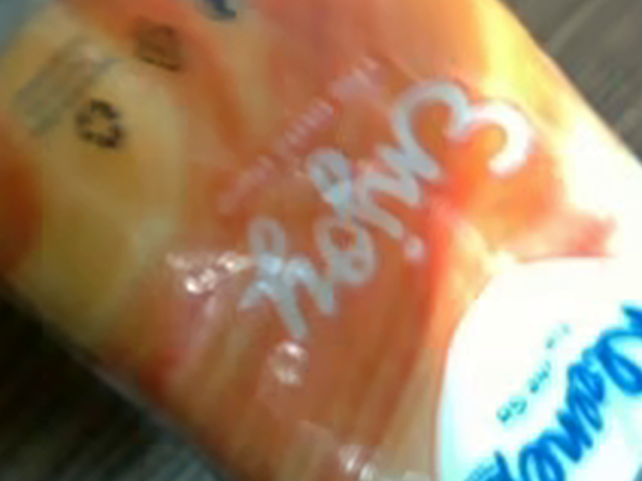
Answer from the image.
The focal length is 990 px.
What depth would a depth sensor at the camera report for the spot at <598, 62>?
A. 3.2 centimeters B. 8.1 centimeters C. 5.1 centimeters D. 12.9 centimeters
Answer:
D.
I want to know how far the spot at <582, 428> is from the camera.
A. 24.1 centimeters B. 6.5 centimeters C. 15.6 centimeters D. 10.1 centimeters
Answer:
D.
Is the spot at <582, 92> farther from the camera than the spot at <186, 434>?
A. Yes B. No
Answer:
A.
Can you tell how far the spot at <213, 77> is from the camera?
A. 4.2 centimeters B. 36.3 centimeters C. 8.6 centimeters D. 17.6 centimeters
Answer:
C.
Need depth of the spot at <180, 28> from the camera.
A. 8.5 centimeters B. 18.3 centimeters C. 39.4 centimeters
Answer:
A.
what depth is the spot at <101, 89> at
A. 8.3 centimeters B. 4.5 centimeters
Answer:
A.
